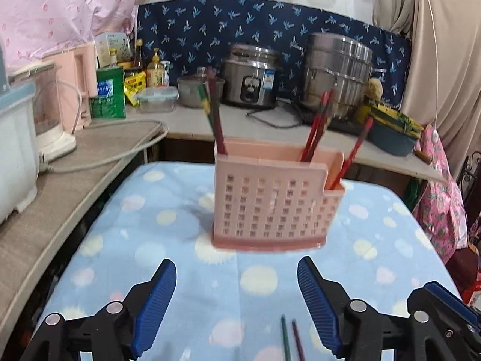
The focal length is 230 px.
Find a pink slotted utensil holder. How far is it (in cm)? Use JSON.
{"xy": [273, 202], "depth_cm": 29.3}
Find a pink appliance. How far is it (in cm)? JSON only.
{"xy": [75, 63], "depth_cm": 41.3}
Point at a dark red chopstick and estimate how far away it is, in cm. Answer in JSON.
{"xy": [296, 333], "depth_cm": 23.4}
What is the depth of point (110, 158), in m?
0.389
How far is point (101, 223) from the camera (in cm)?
34.6
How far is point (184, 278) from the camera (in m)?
0.286
